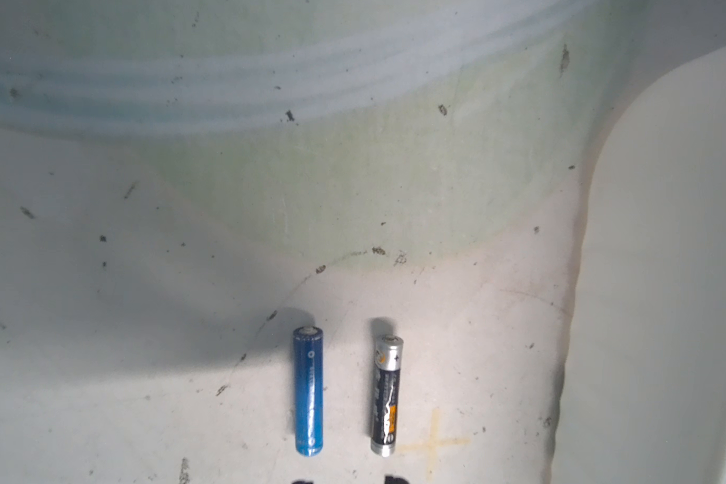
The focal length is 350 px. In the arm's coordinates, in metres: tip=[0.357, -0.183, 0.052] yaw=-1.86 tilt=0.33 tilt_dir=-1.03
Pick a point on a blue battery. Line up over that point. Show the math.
Blue battery: pixel (308, 392)
Going straight down, the gripper lands at: (326, 398)
Offset right in the image ~ -0.007 m
Offset up in the image ~ 0.007 m
Image right, in the arm's axes = (cos(yaw), sin(yaw)) = (cos(-1.86), sin(-1.86)) = (-0.285, -0.958)
Image up, in the arm's axes = (-sin(yaw), cos(yaw)) = (0.958, -0.285)
Move = offset right * image right + offset up * image up = -0.007 * (-0.285, -0.958) + 0.007 * (0.958, -0.285) = (0.009, 0.005) m
Goal = tip + move = (0.357, -0.183) + (0.009, 0.005) = (0.366, -0.178) m
Length of the move = sqrt(0.009**2 + 0.005**2) = 0.010 m
Lined up to begin with (within 0.02 m)? 0.010 < 0.02, so yes
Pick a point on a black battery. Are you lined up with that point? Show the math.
Black battery: pixel (387, 394)
Going straight down, the gripper lands at: (326, 398)
Offset right in the image ~ 0.020 m
Offset up in the image ~ 0.004 m
Image right, in the arm's axes = (cos(yaw), sin(yaw)) = (cos(-1.86), sin(-1.86)) = (-0.285, -0.958)
Image up, in the arm's axes = (-sin(yaw), cos(yaw)) = (0.958, -0.285)
Move = offset right * image right + offset up * image up = 0.020 * (-0.285, -0.958) + 0.004 * (0.958, -0.285) = (-0.002, -0.020) m
Goal = tip + move = (0.357, -0.183) + (-0.002, -0.020) = (0.355, -0.203) m
Length of the move = sqrt((-0.002)**2 + (-0.020)**2) = 0.02010 m
Lined up (within 0.02 m)? 0.02010 >= 0.02, so no
